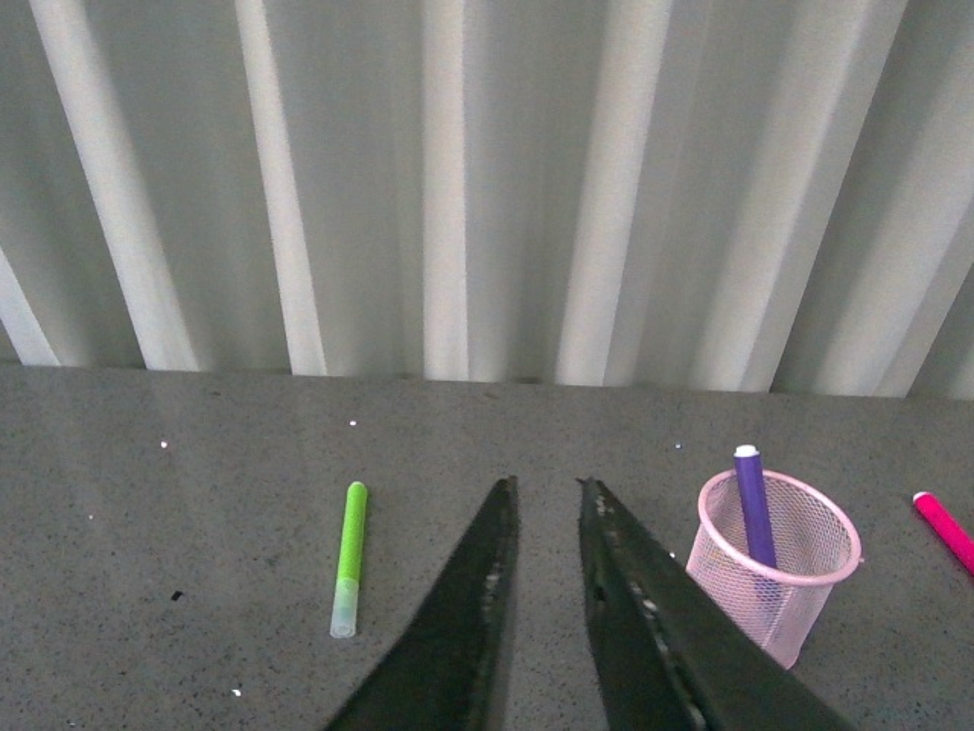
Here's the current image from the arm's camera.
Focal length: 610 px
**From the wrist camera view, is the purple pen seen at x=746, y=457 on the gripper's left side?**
no

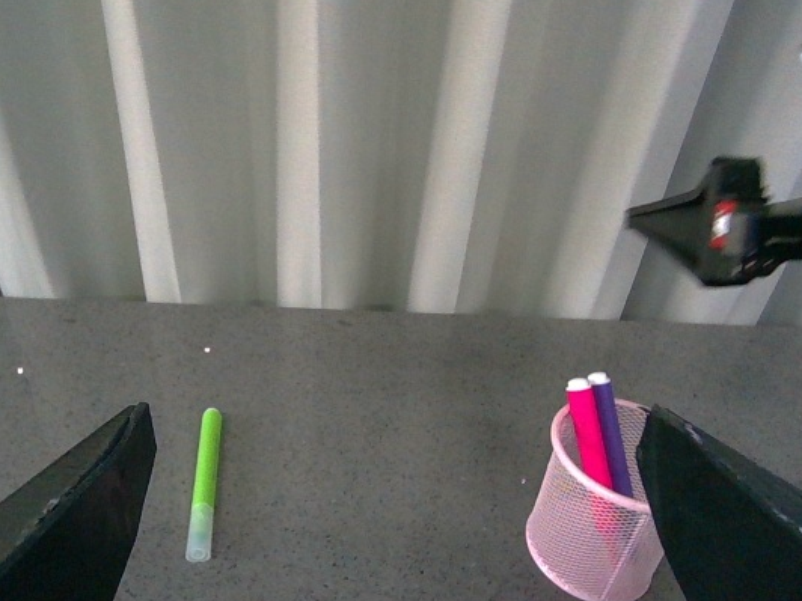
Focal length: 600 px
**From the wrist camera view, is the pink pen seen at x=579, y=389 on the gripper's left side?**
no

